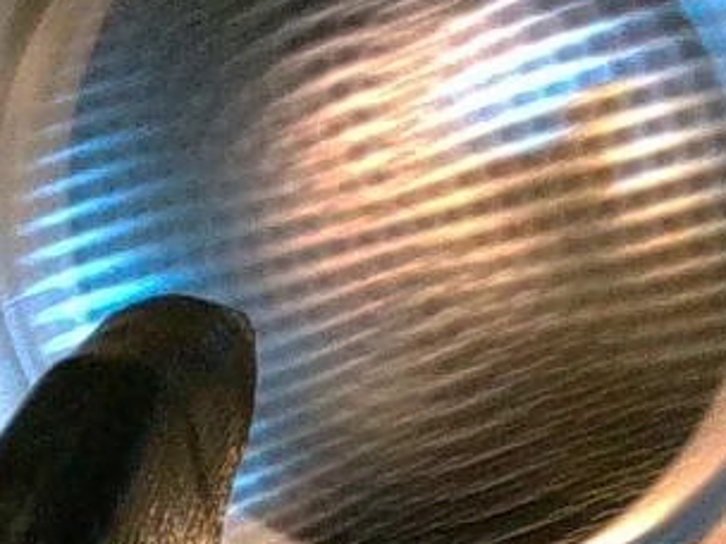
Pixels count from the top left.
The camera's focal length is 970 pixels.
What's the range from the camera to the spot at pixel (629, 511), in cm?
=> 42.1 centimetres.
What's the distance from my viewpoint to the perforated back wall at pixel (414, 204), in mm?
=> 417 millimetres.
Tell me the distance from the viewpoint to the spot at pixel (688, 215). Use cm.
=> 39.5 centimetres.
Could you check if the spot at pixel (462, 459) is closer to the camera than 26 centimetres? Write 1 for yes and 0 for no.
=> 0
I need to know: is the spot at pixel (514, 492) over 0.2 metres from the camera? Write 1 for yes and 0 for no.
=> 1
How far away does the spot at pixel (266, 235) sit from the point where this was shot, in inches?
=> 16.9 inches.
